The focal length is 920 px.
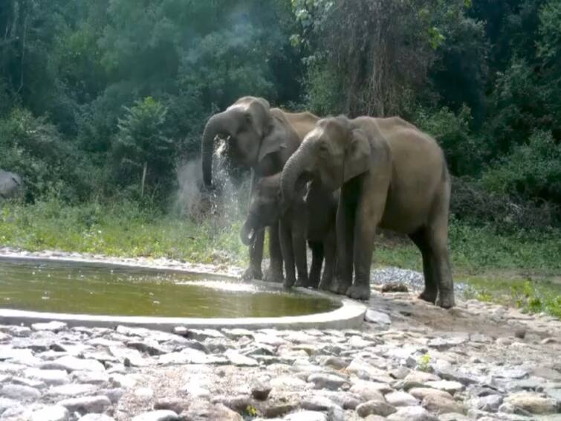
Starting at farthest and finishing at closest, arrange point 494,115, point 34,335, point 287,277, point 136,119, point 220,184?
point 494,115 > point 136,119 > point 220,184 > point 287,277 > point 34,335

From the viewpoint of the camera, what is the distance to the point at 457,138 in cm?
2969

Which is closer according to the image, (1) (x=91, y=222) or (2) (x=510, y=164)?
(1) (x=91, y=222)

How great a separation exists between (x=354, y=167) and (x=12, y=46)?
27.2 metres

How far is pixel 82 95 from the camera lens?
37375mm

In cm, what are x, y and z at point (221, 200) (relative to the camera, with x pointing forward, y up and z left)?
(2150, 23, 139)

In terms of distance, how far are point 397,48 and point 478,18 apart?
14589mm

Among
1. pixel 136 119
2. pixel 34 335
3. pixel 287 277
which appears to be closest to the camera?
pixel 34 335

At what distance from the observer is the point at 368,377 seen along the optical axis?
5.47m

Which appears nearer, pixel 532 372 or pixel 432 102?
pixel 532 372

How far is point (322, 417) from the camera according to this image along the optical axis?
4289 mm

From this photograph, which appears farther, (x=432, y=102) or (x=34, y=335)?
(x=432, y=102)

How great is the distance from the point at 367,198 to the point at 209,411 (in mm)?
6306

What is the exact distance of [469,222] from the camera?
2717 centimetres

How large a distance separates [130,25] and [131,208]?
1016 cm

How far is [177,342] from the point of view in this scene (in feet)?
19.2

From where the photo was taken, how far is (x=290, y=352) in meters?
5.96

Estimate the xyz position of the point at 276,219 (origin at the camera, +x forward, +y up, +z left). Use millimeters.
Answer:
(11086, -103, 54)

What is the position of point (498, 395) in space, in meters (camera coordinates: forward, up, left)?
(5.32, -1.06, -1.25)

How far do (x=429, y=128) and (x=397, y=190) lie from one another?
57.6ft

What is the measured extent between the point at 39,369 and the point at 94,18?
3362cm

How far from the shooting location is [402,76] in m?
25.0

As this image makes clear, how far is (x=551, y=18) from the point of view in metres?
31.1
